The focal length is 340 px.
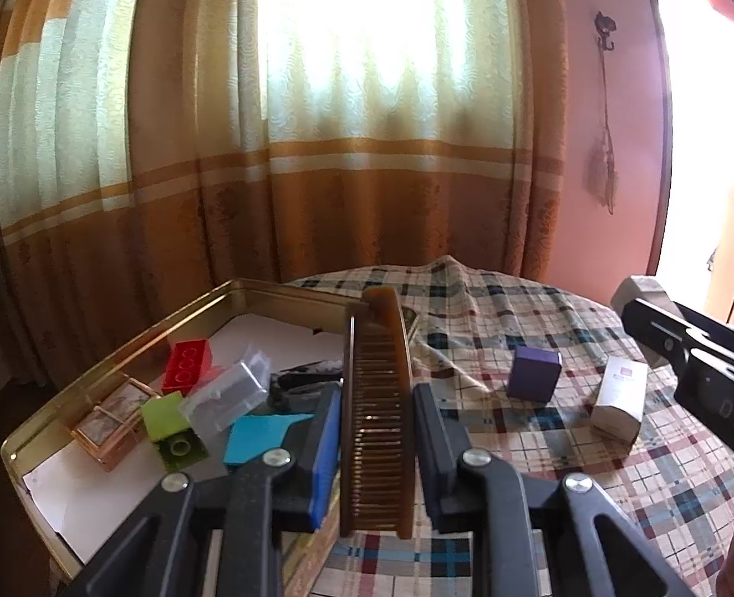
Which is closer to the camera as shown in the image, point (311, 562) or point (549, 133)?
point (311, 562)

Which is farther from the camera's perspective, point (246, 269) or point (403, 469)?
point (246, 269)

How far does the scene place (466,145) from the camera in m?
0.665

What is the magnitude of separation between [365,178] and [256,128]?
0.829 ft

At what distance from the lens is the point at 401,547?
142 millimetres

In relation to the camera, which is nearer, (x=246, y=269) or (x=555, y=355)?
(x=555, y=355)

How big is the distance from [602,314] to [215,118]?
2.598 feet

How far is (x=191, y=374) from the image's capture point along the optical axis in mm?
229

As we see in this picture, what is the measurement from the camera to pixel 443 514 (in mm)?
63

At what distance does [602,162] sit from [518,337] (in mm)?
714

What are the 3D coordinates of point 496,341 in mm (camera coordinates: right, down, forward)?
(128, 42, 316)

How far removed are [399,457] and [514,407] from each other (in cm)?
17.4

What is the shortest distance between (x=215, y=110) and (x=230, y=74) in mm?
89

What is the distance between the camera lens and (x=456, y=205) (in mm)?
696

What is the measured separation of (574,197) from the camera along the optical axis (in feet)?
2.440

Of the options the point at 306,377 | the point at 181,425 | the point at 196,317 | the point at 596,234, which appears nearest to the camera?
the point at 181,425

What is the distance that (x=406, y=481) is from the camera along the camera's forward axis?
0.092 meters

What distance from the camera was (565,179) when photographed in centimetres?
73.0

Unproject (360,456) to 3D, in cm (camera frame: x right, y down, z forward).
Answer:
(-0.2, 5.0, 9.8)

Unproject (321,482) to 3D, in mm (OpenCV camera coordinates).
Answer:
(-11, 44, 73)

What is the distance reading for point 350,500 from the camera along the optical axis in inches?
3.50

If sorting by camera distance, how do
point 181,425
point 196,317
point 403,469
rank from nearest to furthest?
1. point 403,469
2. point 181,425
3. point 196,317

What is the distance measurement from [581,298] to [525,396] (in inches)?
8.59
